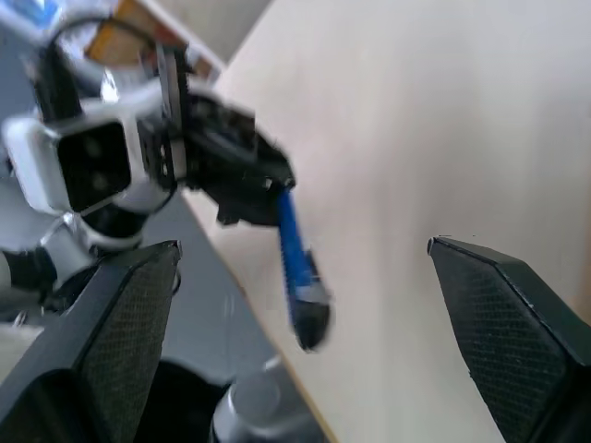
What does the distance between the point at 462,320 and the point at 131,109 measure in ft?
0.595

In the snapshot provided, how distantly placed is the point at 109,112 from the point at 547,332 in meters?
0.189

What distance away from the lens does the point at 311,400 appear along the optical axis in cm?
24.0

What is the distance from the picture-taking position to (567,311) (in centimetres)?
6.2

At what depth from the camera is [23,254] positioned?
337 millimetres

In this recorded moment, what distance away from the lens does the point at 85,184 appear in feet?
0.546

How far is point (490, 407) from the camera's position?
0.074 meters

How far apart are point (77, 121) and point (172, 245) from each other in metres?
0.102

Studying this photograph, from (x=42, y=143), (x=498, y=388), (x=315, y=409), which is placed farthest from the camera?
(x=315, y=409)

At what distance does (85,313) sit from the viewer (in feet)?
0.202

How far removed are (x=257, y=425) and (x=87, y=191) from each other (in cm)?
31.0

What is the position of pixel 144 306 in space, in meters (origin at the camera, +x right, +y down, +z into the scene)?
(-0.031, 0.018, 0.075)

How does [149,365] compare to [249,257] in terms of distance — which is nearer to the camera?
[149,365]

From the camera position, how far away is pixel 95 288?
0.069m

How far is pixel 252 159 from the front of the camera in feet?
0.509

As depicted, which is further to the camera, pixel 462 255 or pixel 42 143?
pixel 42 143

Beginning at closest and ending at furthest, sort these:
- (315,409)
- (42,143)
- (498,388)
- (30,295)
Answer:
(498,388)
(42,143)
(315,409)
(30,295)

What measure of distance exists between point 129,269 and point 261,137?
10.7cm

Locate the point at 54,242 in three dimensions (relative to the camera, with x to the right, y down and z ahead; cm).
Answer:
(-22.9, 2.0, 34.4)

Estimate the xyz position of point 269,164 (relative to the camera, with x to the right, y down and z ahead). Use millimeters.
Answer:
(-9, -24, 154)

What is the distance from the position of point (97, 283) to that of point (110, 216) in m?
0.262

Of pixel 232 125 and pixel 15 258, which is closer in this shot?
pixel 232 125

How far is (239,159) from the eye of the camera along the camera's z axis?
15.8cm
